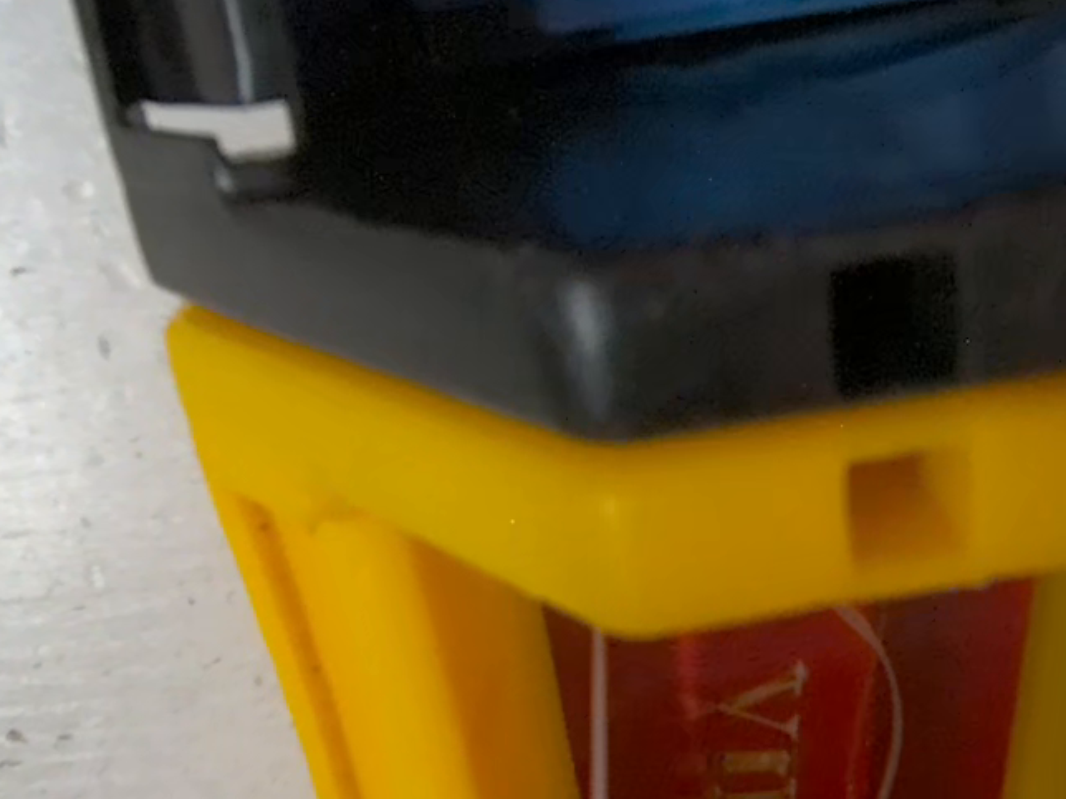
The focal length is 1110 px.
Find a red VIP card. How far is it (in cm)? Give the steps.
Location: (816, 735)
Edge pixels: (609, 767), (1008, 731)
Size in pixels = √((1008 − 609)² + (767 − 731)²) = 401 px
True size ≈ 5.5 cm
Depth = focal length × true size / size in pixels = 1110 × 5.5 / 401 = 15.2 cm
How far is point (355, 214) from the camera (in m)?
0.071
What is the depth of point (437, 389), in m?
0.070
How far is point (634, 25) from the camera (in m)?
0.109
